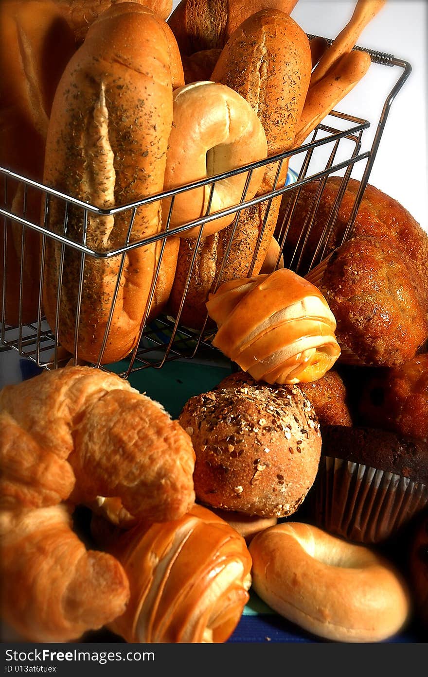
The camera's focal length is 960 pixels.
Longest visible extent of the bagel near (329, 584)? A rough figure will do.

11cm

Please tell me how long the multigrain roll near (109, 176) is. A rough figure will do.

23cm

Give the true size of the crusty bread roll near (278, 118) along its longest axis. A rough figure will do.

25cm

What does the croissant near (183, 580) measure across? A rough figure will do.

8cm

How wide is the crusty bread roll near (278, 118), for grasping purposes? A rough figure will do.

9cm

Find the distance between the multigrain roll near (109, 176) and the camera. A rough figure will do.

62cm

